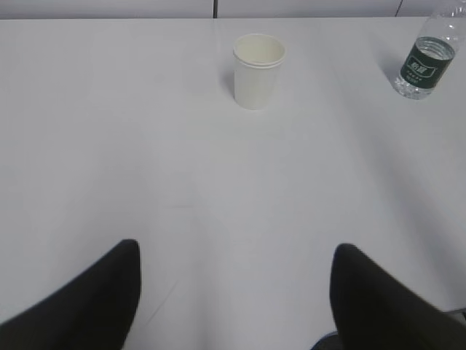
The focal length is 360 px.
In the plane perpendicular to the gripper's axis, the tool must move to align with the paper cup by 0.032 m to the right and 0.036 m up.
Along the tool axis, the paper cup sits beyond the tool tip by 0.432 m.
